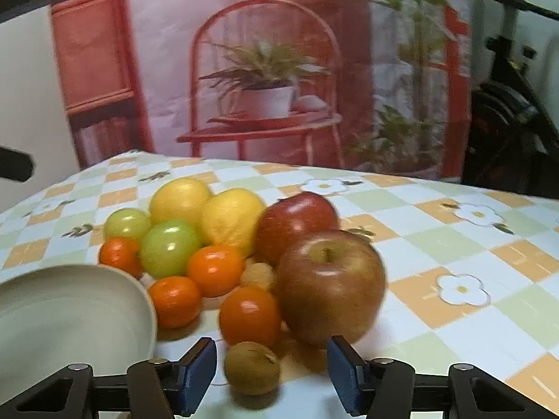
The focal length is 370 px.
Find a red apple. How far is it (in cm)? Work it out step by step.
Position in the image: (305, 213)
Opposite edges: (254, 247), (329, 201)
Apparent span = √((329 - 254)² + (247 - 201)²) = 88 px
Real span ≈ 5.9 cm
Depth = focal length × real span / apparent span = 370 × 5.9 / 88 = 24.8 cm
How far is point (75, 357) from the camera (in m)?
0.20
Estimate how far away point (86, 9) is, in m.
0.64
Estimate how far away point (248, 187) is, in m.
0.44
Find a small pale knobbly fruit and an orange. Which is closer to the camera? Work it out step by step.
Small pale knobbly fruit: at (251, 365), depth ≈ 16.8 cm
Orange: at (175, 297), depth ≈ 22.0 cm
Compare the depths: 16.8 < 22.0
Answer: small pale knobbly fruit
